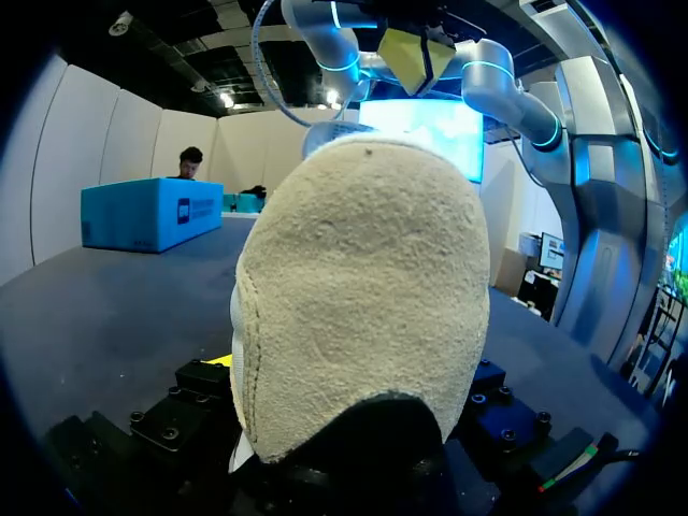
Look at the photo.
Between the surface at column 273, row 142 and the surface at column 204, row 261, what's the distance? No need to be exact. 2.3 m
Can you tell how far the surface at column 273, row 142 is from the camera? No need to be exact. 2.1 m
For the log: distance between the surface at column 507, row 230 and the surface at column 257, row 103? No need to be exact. 5.3 m
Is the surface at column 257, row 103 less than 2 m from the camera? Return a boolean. false
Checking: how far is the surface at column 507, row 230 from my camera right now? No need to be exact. 2.4 m
